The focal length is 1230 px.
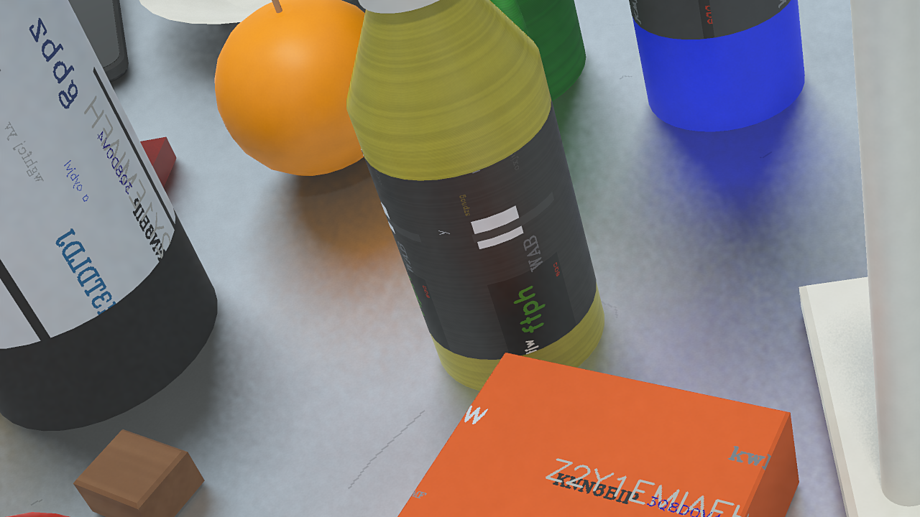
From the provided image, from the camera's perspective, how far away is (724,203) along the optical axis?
423 millimetres

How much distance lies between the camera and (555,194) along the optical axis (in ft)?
1.138

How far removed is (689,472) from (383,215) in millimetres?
200

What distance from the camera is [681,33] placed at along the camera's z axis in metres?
0.433

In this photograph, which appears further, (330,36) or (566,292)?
(330,36)

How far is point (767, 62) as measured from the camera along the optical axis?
0.439 m

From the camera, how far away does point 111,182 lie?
0.389 meters

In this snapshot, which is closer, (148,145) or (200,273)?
(200,273)

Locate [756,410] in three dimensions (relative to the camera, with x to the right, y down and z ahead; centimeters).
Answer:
(7.5, 3.9, 31.1)

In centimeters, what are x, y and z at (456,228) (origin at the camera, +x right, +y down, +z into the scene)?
(-0.1, -0.8, 33.9)

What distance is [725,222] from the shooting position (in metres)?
0.415

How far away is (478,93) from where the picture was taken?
1.043 feet

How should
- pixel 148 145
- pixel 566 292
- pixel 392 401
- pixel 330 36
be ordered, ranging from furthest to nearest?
pixel 148 145, pixel 330 36, pixel 392 401, pixel 566 292

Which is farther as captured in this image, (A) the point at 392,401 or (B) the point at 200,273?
(B) the point at 200,273

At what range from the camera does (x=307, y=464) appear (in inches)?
14.88

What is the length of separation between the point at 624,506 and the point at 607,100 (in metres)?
0.229

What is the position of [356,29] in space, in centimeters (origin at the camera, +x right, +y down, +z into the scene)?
(-4.0, -8.7, 46.8)

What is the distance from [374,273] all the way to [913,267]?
0.228 meters

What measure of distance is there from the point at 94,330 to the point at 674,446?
196mm

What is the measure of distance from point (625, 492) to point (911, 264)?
0.302ft

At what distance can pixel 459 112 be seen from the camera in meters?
0.318

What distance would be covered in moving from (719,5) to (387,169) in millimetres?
153

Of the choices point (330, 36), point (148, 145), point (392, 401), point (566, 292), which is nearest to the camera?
point (566, 292)
